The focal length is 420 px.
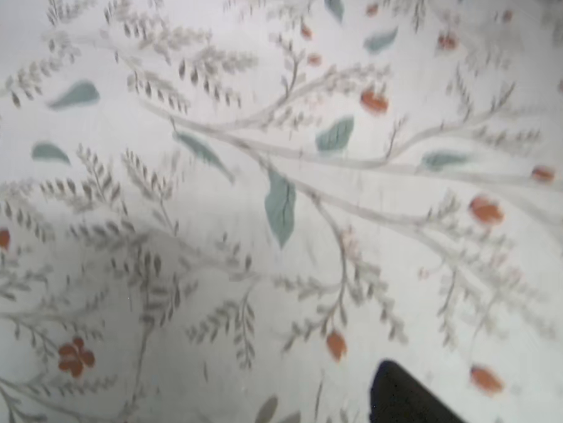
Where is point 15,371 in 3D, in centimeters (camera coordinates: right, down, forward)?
(-10.7, 6.2, 15.9)

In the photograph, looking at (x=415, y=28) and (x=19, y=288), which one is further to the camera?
(x=415, y=28)

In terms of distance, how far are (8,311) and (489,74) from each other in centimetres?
29.2

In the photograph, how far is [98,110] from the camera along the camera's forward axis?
21.9 centimetres

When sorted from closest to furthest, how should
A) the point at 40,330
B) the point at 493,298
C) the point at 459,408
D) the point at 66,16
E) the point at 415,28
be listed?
the point at 40,330 < the point at 459,408 < the point at 493,298 < the point at 66,16 < the point at 415,28

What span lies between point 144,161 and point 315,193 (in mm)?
88

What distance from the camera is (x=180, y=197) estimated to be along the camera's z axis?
209mm

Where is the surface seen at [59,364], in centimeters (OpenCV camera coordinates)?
(-9.0, 5.9, 16.4)

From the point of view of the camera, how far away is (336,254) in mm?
216

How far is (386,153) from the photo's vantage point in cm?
24.8

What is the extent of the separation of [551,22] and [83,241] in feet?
1.059

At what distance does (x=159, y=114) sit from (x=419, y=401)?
0.181 m

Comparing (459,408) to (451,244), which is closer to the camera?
(459,408)

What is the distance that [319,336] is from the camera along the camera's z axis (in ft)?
0.647

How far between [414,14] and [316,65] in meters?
0.086

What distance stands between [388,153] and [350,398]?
116 mm

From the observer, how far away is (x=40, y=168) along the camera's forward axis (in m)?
0.197

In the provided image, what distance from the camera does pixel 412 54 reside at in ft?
0.939

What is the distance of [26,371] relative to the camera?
16.0cm

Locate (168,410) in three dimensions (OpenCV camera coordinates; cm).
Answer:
(-4.5, 7.1, 17.0)

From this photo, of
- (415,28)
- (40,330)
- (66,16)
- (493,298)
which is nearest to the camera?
(40,330)

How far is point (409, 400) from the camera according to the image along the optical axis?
0.095 m

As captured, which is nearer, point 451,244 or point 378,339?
point 378,339
